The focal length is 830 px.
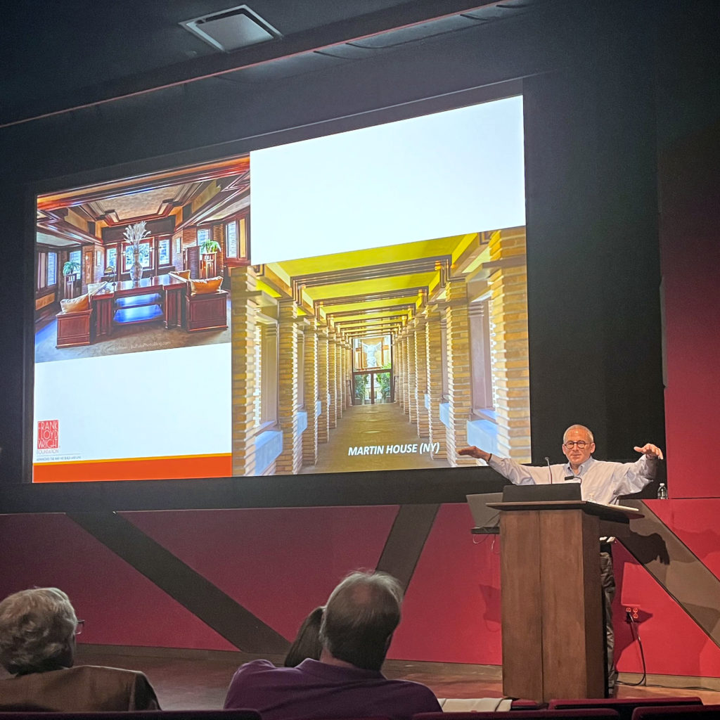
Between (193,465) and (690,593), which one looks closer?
(690,593)

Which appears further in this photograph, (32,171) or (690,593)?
(32,171)

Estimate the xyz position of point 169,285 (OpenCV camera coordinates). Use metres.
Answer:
(-1.30, -0.51, 5.71)

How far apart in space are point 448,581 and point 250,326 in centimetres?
203

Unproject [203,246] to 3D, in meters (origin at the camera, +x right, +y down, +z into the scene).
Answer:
(-1.06, -0.77, 5.63)

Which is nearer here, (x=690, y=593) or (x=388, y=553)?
(x=690, y=593)

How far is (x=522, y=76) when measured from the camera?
4898mm

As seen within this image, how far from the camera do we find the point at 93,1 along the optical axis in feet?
16.3

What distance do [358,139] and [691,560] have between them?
123 inches

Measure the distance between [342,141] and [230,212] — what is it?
2.92 feet

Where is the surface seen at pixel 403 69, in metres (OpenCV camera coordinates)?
(0.28, -1.85, 5.31)

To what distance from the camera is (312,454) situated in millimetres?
5219

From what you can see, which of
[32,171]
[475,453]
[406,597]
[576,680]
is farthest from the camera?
[32,171]

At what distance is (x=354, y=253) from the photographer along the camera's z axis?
17.0 ft

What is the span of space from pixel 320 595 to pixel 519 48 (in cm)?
348

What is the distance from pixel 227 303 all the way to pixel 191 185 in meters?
0.94

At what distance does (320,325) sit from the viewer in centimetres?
528

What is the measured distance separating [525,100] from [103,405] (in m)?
3.45

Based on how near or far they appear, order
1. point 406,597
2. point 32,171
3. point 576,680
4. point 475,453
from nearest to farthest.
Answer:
point 576,680 → point 475,453 → point 406,597 → point 32,171

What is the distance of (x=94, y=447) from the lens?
5816 mm

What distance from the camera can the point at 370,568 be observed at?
4.90m

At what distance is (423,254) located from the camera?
5016 mm

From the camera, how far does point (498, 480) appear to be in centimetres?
474
